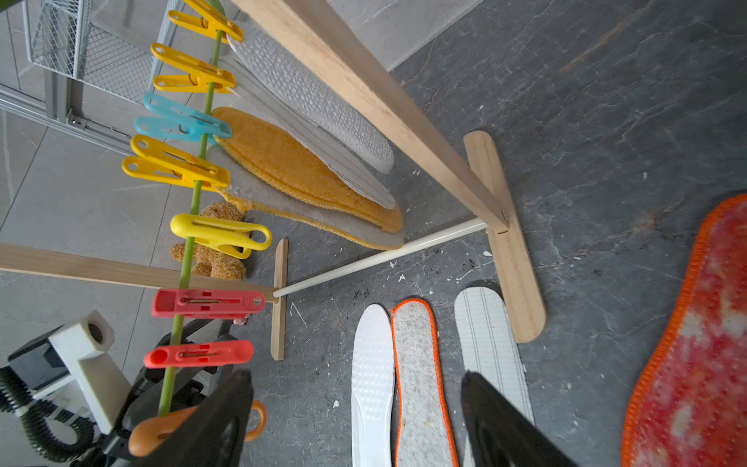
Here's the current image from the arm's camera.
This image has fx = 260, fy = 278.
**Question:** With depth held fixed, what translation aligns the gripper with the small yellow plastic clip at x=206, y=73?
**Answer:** left: 11.4 cm, up: 10.0 cm

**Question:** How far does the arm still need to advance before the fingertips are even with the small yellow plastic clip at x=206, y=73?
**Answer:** around 15.7 cm

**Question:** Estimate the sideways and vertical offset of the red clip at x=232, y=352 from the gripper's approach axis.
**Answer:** left: 7.5 cm, down: 3.8 cm

